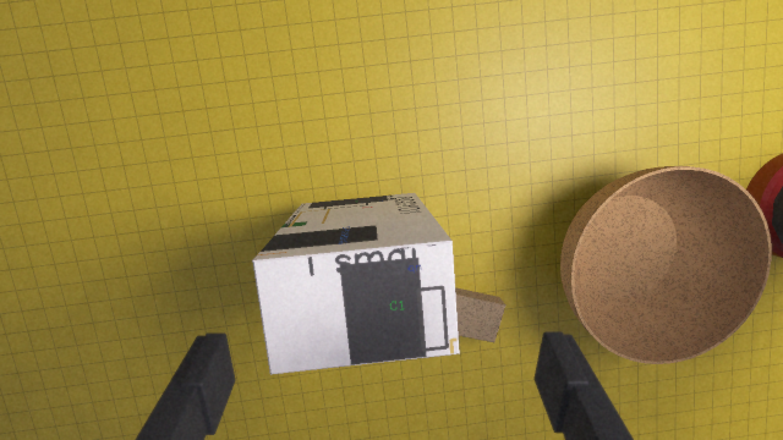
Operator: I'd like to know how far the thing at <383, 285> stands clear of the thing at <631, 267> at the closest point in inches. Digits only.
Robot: 3.8
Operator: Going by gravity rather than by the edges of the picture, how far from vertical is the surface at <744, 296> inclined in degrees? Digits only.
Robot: 5
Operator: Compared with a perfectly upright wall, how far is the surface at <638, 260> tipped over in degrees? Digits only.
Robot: 90
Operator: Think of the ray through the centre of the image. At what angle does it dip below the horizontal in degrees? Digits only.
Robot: 78
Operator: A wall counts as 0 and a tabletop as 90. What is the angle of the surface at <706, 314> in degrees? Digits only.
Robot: 16
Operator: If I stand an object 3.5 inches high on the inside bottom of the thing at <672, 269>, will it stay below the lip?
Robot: No.
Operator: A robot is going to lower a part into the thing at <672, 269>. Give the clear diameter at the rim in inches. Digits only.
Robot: 5.4
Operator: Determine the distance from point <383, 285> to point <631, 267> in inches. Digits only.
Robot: 10.3
